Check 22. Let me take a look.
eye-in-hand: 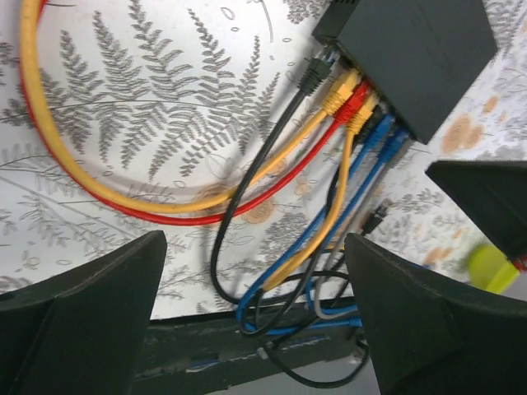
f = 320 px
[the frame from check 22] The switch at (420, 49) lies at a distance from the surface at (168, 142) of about 190 mm.
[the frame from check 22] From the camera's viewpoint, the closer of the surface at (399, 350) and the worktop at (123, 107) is the surface at (399, 350).
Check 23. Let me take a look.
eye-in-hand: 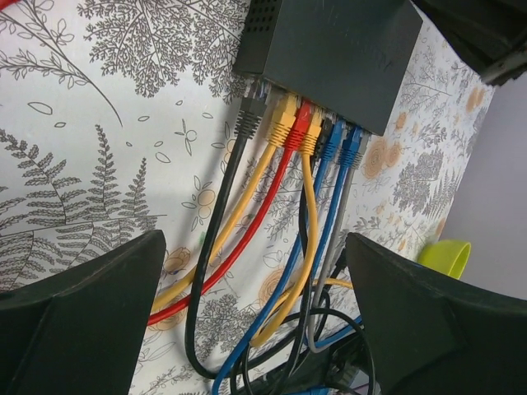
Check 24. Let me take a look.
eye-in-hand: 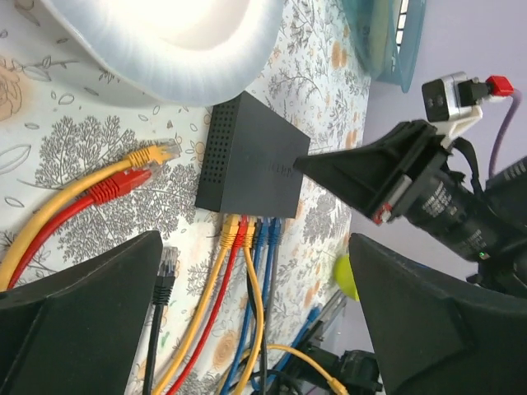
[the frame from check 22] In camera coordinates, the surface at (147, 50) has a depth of 171 mm.
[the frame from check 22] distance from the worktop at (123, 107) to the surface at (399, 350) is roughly 173 mm
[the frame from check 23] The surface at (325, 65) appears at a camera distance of 200 mm.
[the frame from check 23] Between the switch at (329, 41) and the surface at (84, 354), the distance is 199 mm.
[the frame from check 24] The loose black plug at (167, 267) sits 237 mm from the camera.
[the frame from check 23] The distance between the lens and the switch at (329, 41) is 196 mm.
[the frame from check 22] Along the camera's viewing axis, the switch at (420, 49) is 231 mm out.
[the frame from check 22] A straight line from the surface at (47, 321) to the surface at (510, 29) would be 426 mm long.
